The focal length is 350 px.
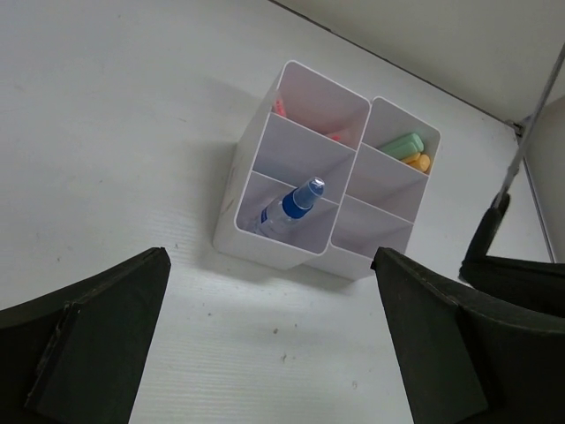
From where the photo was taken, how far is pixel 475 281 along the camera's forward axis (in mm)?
223

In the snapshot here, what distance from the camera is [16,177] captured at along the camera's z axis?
0.29 metres

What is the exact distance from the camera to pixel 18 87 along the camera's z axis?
31.9 cm

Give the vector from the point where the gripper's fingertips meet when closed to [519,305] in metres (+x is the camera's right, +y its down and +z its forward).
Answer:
(0.150, 0.038, 0.060)

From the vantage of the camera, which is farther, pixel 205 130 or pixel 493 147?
pixel 493 147

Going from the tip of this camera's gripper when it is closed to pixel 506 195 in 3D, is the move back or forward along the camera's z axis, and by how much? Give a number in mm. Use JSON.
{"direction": "forward", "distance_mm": 67}

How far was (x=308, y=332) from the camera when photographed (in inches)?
14.46

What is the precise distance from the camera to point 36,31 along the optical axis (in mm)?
346

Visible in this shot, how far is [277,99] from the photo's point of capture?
0.30 metres

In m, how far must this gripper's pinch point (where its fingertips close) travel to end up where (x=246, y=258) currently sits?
0.21

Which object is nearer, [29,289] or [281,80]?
[29,289]

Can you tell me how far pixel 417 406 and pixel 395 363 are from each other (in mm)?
331

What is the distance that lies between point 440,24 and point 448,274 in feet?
1.36

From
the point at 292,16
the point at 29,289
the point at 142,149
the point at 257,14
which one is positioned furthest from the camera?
the point at 292,16

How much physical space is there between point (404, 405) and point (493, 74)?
2.043 ft

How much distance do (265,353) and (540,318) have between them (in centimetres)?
29.7

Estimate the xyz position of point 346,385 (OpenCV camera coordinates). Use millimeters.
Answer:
(65, 180, 366)

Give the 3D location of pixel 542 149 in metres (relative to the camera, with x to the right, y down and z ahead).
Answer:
(0.580, -0.151, 0.769)

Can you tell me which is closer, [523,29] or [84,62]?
[84,62]

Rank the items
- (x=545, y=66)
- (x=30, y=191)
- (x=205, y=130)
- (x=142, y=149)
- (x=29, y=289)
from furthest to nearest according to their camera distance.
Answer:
(x=545, y=66) > (x=205, y=130) > (x=142, y=149) > (x=30, y=191) > (x=29, y=289)

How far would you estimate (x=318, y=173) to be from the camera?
0.37 meters

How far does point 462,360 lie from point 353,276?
328 mm

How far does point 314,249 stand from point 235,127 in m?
0.18

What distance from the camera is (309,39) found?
21.46 inches

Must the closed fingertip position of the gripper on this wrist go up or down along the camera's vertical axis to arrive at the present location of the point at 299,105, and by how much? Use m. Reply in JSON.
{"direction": "up", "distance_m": 0.127}

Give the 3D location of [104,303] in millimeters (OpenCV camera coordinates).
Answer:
(-52, 25, 98)

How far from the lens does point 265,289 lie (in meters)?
0.36
